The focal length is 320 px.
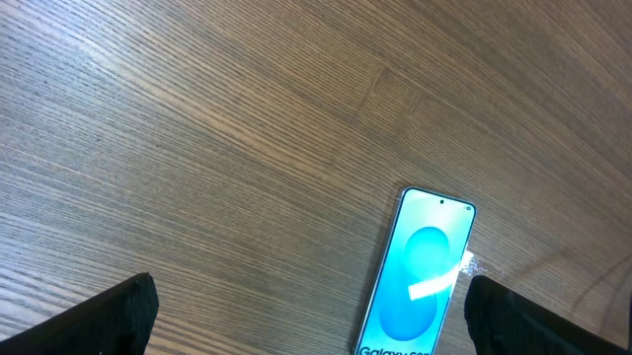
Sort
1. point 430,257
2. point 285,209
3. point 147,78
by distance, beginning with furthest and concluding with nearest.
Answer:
point 430,257 → point 285,209 → point 147,78

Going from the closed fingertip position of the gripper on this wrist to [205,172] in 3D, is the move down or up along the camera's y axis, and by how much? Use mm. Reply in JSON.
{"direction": "up", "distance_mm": 38}

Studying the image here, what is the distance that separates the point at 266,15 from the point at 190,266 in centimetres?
17.1

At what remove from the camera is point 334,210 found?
0.234 metres

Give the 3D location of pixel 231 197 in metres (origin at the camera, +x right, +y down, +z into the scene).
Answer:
(-0.056, 0.013, 0.212)

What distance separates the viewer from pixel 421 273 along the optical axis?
0.825 ft

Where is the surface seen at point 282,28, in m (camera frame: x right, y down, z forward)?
(-0.022, -0.099, 0.210)

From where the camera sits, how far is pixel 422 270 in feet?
0.825

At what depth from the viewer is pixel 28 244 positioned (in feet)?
0.600

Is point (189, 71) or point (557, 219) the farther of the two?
point (557, 219)

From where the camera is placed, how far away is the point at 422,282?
25.2 centimetres

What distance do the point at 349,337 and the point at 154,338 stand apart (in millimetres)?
139

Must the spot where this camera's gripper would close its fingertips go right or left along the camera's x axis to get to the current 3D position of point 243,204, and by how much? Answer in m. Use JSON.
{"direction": "left", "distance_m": 0.048}

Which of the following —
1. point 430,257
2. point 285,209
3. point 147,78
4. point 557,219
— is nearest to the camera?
point 147,78

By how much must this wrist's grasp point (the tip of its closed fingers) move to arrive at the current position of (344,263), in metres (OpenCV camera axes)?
(0.022, 0.030, 0.145)

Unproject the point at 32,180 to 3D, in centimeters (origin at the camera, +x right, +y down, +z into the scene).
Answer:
(-16.2, 0.1, 18.0)

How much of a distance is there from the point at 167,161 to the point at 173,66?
0.058 metres

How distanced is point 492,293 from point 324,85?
173 millimetres

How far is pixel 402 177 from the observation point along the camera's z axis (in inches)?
9.71

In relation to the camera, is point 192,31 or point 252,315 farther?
point 252,315

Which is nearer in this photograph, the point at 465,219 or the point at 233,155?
the point at 233,155

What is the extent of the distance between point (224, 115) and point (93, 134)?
0.076 metres

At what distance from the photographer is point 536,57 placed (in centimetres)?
27.0

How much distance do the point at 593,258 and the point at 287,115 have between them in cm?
33.7

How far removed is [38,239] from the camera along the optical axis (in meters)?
0.184

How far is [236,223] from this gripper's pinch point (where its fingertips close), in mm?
131

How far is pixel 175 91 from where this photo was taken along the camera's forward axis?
7.71 inches
